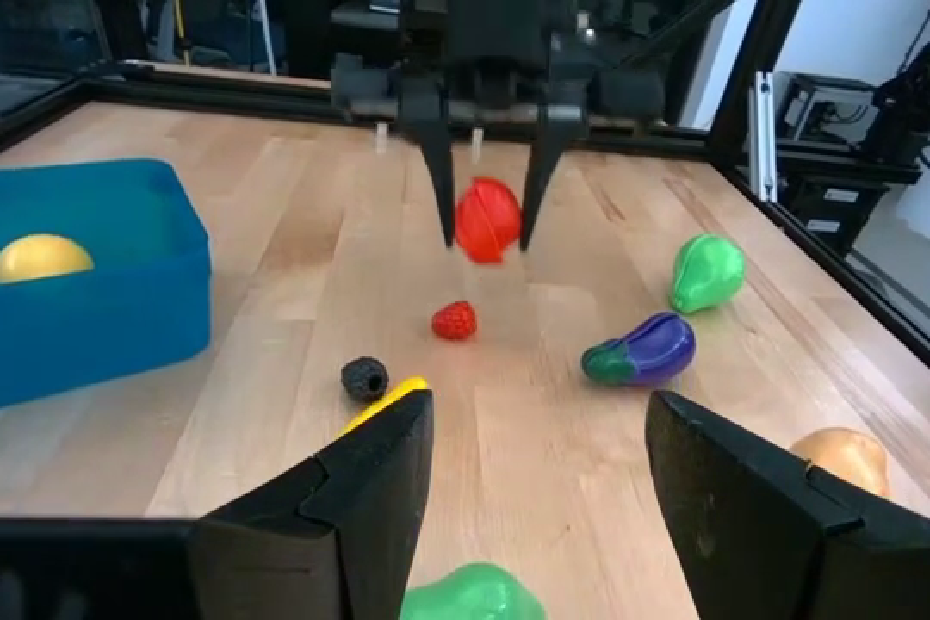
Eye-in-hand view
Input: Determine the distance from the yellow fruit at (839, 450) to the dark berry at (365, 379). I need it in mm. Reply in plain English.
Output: The yellow fruit at (839, 450) and the dark berry at (365, 379) sit about 225 mm from each other.
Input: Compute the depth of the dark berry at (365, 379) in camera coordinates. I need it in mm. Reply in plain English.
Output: The range from the camera to the dark berry at (365, 379) is 278 mm.
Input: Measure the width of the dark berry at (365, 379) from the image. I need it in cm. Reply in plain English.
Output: To grasp the dark berry at (365, 379), the gripper must open about 2.2 cm.
